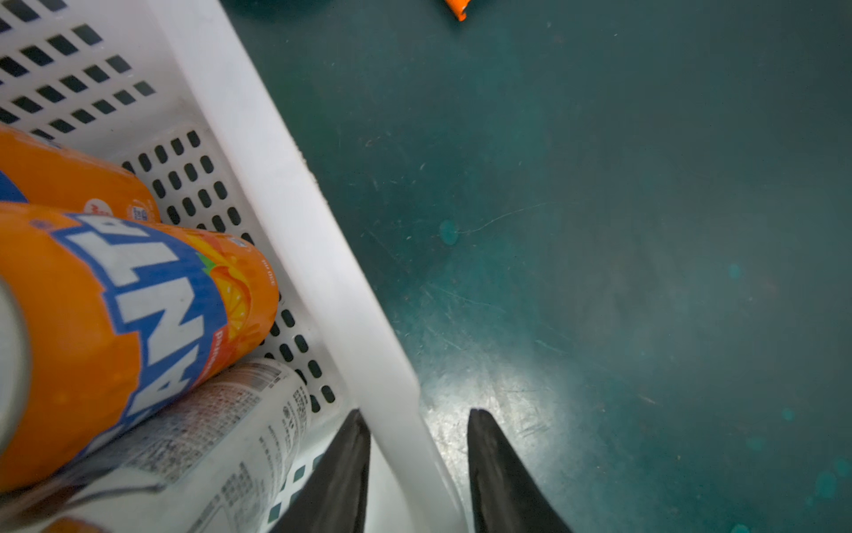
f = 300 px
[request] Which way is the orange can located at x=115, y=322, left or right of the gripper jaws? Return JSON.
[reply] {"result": "left"}
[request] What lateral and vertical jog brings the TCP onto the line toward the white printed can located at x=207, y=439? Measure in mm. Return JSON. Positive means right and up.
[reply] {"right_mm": -74, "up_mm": -10}
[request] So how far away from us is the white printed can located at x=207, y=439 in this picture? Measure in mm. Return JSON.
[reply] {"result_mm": 102}
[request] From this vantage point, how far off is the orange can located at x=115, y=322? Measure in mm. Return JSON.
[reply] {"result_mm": 80}
